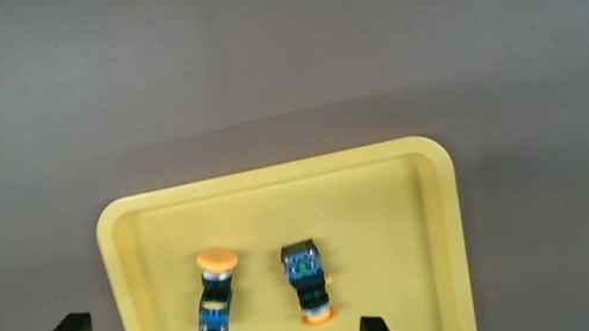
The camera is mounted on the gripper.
> how far left-right is the yellow tray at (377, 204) relative to the hand
(in centimeters) Roughly is fine. Tell me briefly.
About 13 centimetres to the right.
> How far does the TCP still need to travel forward to reach the level of the yellow tray (centimeters)? Roughly is fine. Answer in a sentence.
It's 27 centimetres.
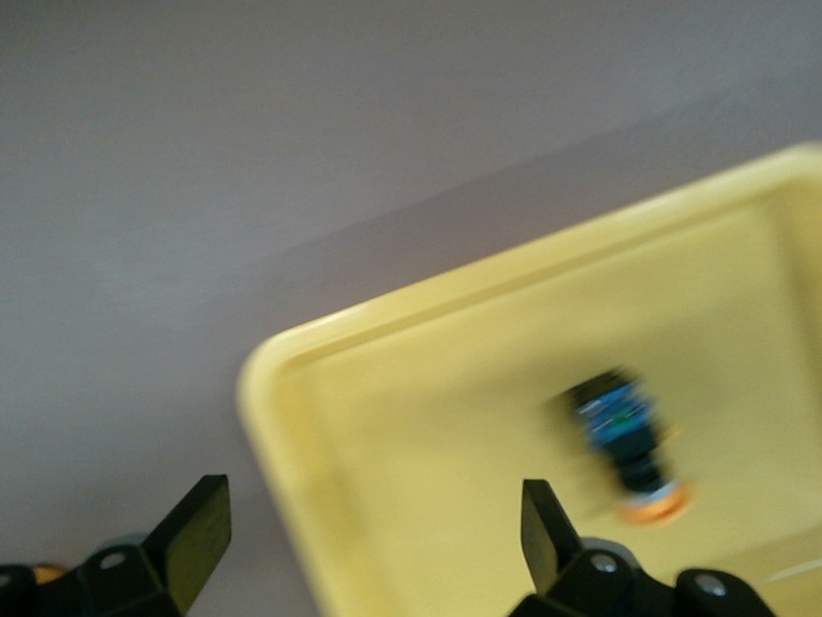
> How far does the TCP still need to travel forward to reach the level of the yellow tray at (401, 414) (centimeters)? Roughly is fine. Answer in a sentence.
It's 12 centimetres.
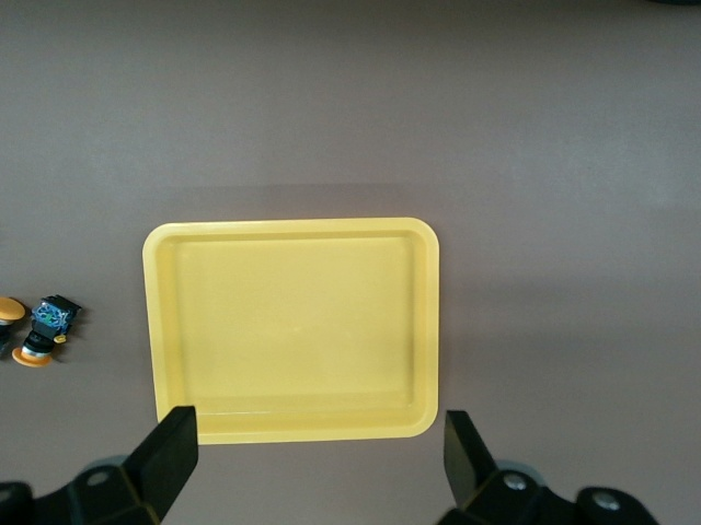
> How far does the TCP still need to travel forward to reach the level of the yellow tray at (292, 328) (centimeters)? Roughly is fine. Answer in a sentence.
It's 35 centimetres.
